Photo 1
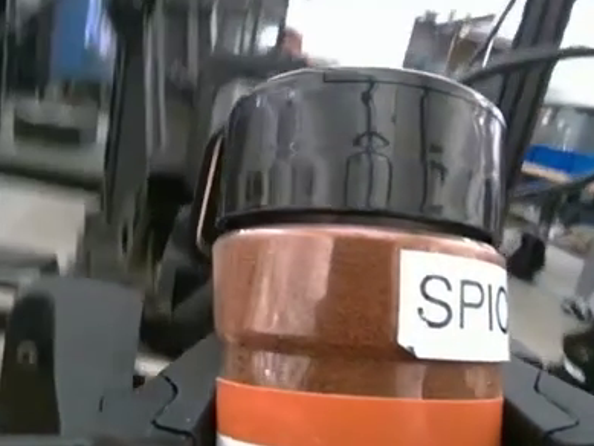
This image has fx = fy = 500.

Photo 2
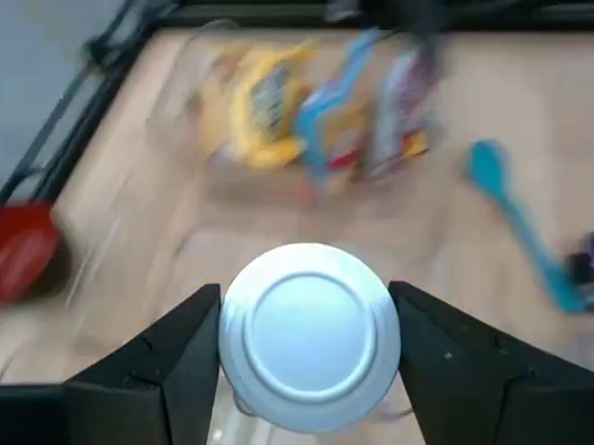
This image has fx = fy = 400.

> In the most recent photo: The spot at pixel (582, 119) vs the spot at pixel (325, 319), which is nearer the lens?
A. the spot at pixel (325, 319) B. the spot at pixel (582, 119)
A. the spot at pixel (325, 319)
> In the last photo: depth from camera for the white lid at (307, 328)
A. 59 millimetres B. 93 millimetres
B. 93 millimetres
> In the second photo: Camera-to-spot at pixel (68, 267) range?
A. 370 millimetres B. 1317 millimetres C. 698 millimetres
A. 370 millimetres
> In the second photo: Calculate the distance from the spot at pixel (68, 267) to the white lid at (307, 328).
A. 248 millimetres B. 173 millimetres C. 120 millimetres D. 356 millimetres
D. 356 millimetres
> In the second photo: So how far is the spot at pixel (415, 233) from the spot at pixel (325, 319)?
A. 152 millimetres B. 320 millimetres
B. 320 millimetres
